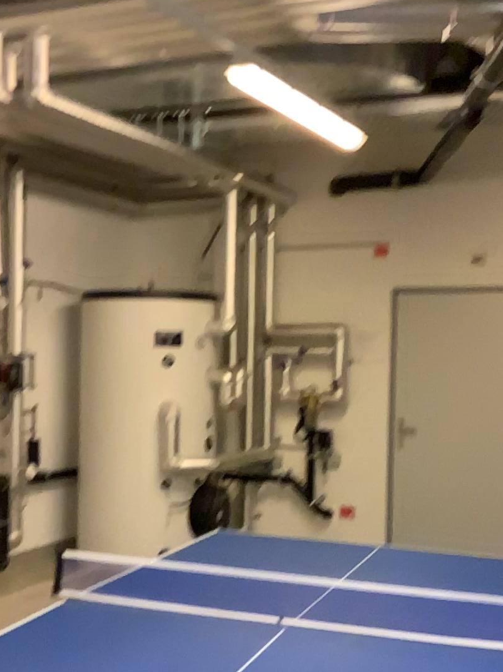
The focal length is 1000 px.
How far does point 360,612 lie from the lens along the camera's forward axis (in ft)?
9.53

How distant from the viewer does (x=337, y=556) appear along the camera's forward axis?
10.1 feet

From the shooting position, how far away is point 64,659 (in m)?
2.61

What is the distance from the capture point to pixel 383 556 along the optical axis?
303 cm

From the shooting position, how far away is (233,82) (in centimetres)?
448

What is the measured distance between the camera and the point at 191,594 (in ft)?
10.0

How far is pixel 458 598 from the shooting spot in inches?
112
